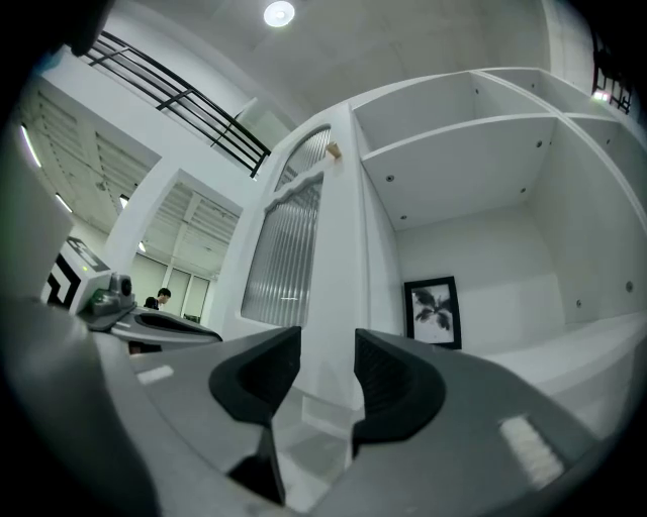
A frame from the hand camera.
the small knob seen at <332, 150> depth (from camera): 0.216 meters
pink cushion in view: N
pixel <326, 119> to pixel <335, 200> straight line: 0.381 meters
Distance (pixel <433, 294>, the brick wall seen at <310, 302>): Not in this picture
